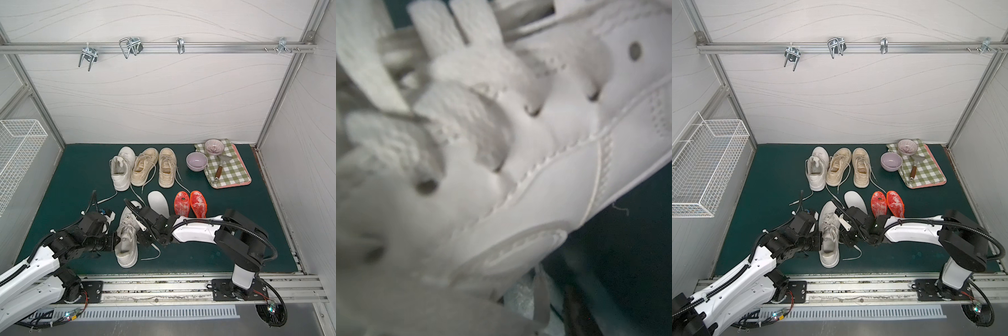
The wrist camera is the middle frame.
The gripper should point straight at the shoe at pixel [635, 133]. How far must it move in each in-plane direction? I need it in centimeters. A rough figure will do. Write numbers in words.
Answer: right three centimetres, up seven centimetres
